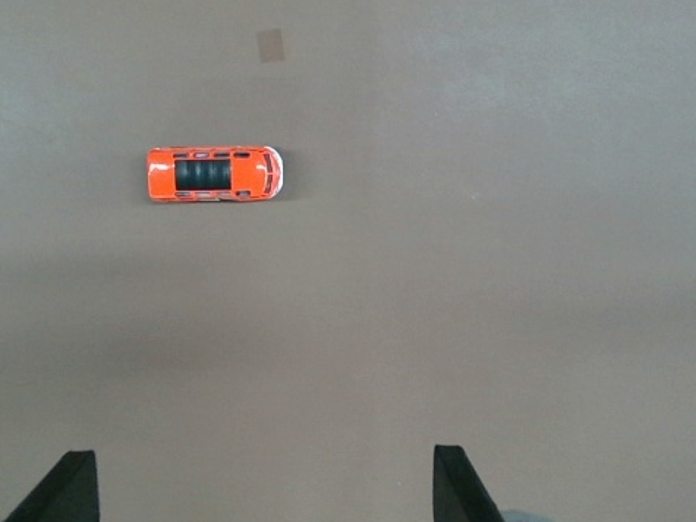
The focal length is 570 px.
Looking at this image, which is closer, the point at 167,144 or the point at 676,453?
the point at 167,144

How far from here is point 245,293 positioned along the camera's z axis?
57.3 centimetres

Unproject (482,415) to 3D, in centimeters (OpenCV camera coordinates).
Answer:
(14.1, 16.3, 61.5)

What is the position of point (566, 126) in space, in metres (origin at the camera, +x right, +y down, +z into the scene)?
(0.210, -0.130, 0.561)

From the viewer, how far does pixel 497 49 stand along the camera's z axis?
0.542 metres

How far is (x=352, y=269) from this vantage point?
22.64 inches

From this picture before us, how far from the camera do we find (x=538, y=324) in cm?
59.9

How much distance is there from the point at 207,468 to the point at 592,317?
0.435 m

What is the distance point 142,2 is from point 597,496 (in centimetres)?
69.2

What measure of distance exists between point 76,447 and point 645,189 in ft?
2.114

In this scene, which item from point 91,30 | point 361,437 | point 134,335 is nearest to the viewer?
point 91,30

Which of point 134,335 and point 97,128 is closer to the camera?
point 97,128

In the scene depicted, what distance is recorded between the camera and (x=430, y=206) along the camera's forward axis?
567mm

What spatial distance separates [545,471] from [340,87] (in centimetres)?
45.9

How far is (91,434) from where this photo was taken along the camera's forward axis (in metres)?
0.592

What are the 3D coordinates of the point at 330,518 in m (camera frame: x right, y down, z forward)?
(-0.020, 0.281, 0.628)

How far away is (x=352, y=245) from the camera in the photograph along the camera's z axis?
0.571 metres

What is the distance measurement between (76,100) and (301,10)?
232 mm

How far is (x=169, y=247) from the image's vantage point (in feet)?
1.834

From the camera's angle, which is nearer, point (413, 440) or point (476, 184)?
point (476, 184)

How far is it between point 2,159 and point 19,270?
113 mm

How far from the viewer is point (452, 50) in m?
0.540

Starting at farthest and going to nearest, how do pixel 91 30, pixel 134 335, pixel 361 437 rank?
pixel 361 437 > pixel 134 335 > pixel 91 30
